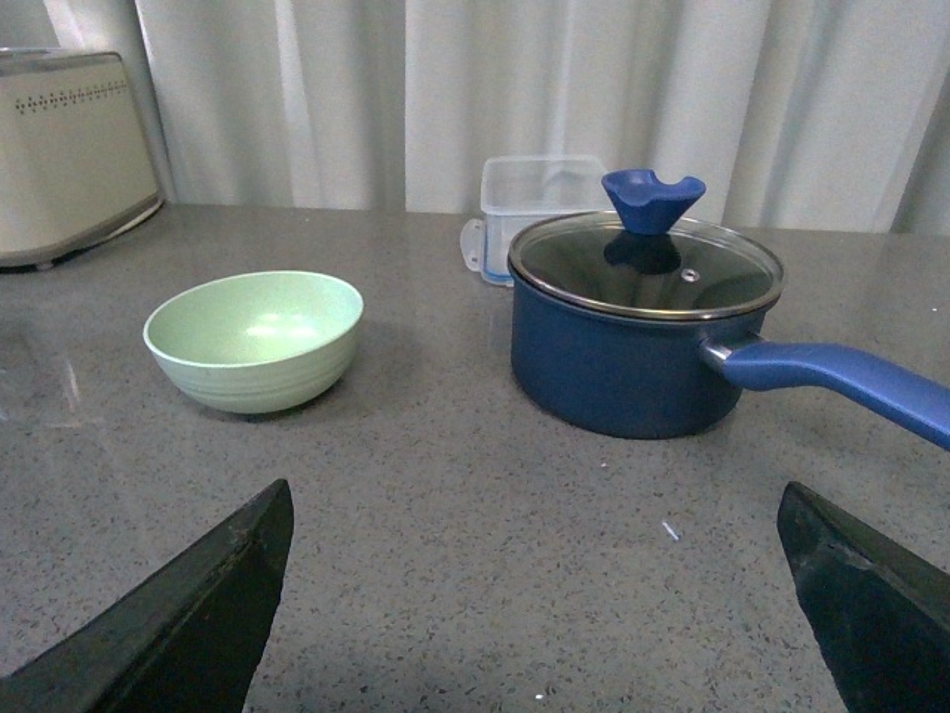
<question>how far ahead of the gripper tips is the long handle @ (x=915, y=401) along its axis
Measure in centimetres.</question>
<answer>Roughly 11.6 centimetres.</answer>
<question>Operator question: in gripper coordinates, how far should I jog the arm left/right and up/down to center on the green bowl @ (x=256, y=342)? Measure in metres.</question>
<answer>0.170 metres to the left, 0.134 metres down.</answer>
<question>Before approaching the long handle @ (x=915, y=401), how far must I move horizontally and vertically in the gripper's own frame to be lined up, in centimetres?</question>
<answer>16.4 centimetres to the right, 5.8 centimetres down.</answer>
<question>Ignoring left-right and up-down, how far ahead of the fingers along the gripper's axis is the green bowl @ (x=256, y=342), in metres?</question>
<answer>Roughly 0.307 metres.</answer>
